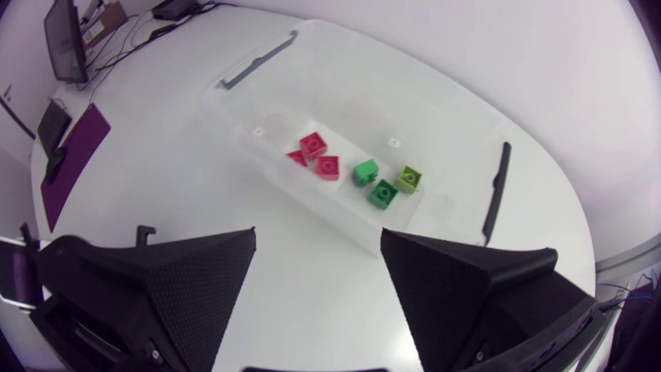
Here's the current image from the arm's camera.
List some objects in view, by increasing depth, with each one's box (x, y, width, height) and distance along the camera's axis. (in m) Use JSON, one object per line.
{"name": "clear plastic storage box", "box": [202, 21, 302, 233], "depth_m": 0.299}
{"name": "green toy block", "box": [368, 180, 30, 30], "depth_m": 0.320}
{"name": "green toy block", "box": [352, 159, 27, 28], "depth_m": 0.322}
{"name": "green toy block", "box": [396, 165, 26, 29], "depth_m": 0.330}
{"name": "red toy block", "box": [316, 156, 24, 25], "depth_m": 0.345}
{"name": "red toy block", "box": [300, 131, 27, 28], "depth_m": 0.357}

